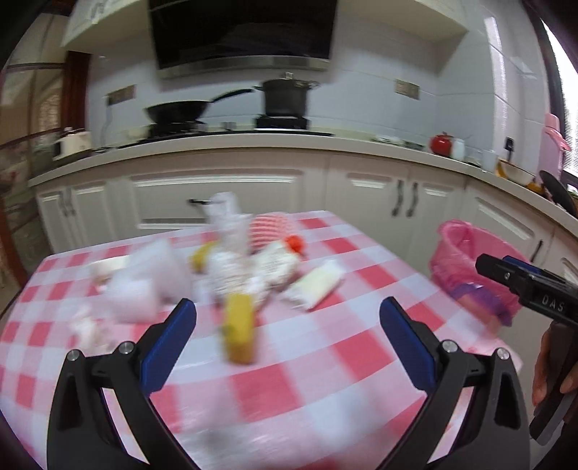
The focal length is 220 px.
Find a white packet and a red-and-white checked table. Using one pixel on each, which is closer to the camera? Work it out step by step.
White packet: at (318, 286), depth ≈ 28.8 cm
Red-and-white checked table: at (325, 380), depth ≈ 18.7 cm
Compare the depths: 18.7 < 28.8
Answer: red-and-white checked table
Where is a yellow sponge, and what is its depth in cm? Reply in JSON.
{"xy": [238, 325], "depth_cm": 18.6}
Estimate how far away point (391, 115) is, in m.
1.051
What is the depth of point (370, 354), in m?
0.213
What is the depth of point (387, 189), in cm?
67.5
